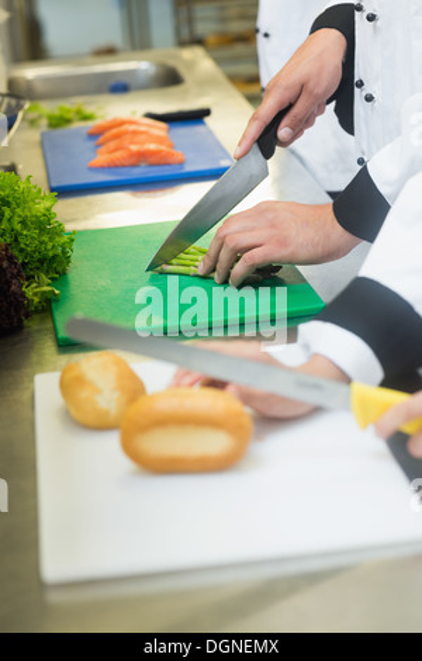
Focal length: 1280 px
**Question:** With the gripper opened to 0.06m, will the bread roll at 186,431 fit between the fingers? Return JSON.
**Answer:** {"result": false}

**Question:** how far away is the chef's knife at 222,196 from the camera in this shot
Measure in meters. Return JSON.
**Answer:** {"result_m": 1.83}

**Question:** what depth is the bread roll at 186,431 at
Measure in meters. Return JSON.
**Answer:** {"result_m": 1.32}

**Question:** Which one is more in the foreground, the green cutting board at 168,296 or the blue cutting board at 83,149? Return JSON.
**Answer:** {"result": "green cutting board"}

